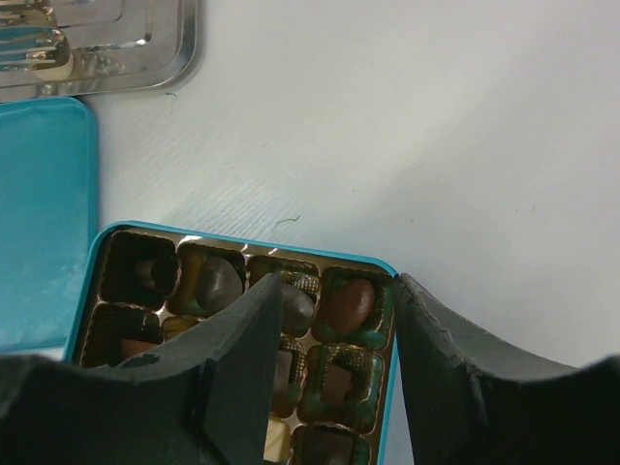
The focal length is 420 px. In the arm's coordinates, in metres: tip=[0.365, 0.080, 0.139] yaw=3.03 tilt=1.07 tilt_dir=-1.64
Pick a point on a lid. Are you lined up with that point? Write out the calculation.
Lid: at (13, 149)
Going straight down, the gripper lands at: (350, 292)
Error right in the image ≈ -0.262 m
Error up in the image ≈ 0.113 m
Image right, in the arm's axes = (cos(yaw), sin(yaw)) = (cos(3.03), sin(3.03)) = (-0.994, 0.111)
Image up, in the arm's axes = (-sin(yaw), cos(yaw)) = (-0.111, -0.994)
Move = error right × image right + error up × image up = -0.262 × (-0.994, 0.111) + 0.113 × (-0.111, -0.994) = (0.248, -0.141) m
New position = tip + move = (0.365, 0.080) + (0.248, -0.141) = (0.613, -0.061) m
Distance to move = √(0.248² + (-0.141)²) = 0.285 m
Lined up (within 0.02 m)? 0.285 ≥ 0.02, so no
